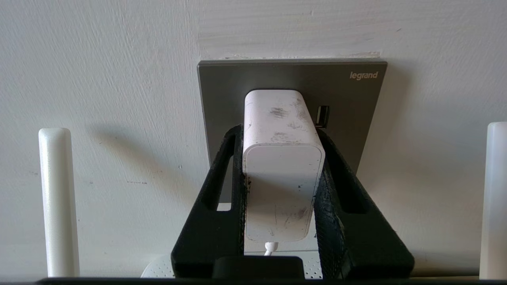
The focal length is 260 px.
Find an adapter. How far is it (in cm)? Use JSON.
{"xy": [281, 158], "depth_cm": 9.4}
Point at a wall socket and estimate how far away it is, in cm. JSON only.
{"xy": [349, 106], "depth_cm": 12.8}
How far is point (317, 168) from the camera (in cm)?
9.6
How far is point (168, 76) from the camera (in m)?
0.127
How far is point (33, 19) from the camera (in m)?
0.115
